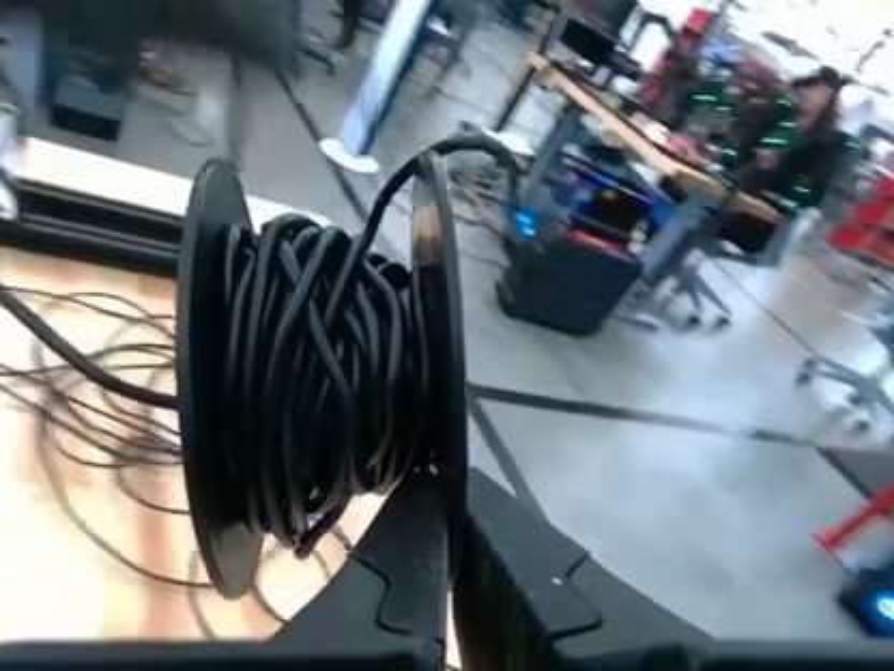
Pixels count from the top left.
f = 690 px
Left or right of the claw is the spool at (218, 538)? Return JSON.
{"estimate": "left"}

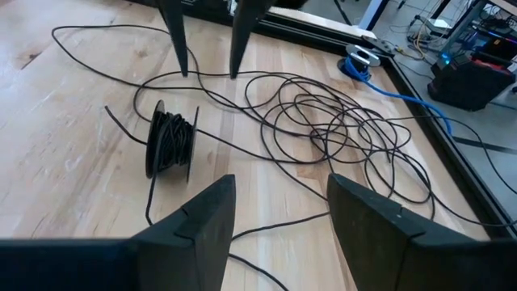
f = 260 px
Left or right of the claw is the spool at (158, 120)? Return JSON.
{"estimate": "left"}

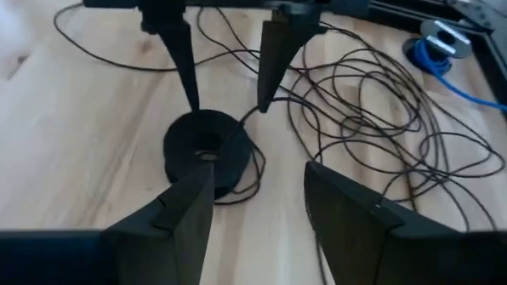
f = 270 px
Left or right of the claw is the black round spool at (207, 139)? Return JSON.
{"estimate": "left"}

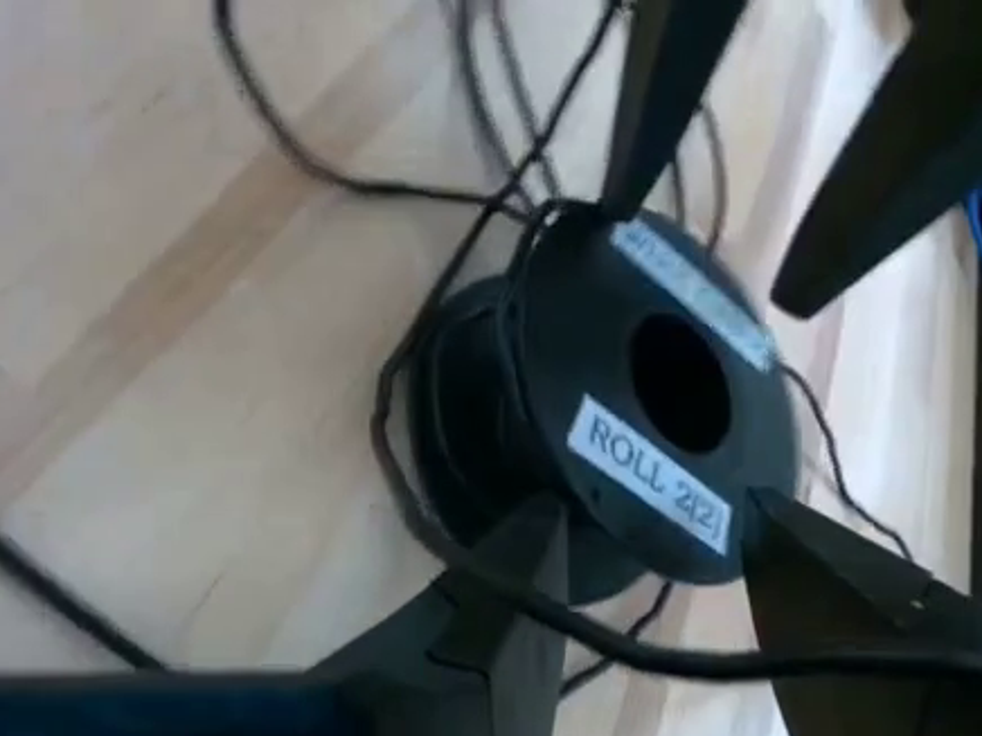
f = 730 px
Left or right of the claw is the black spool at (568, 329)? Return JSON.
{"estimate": "left"}

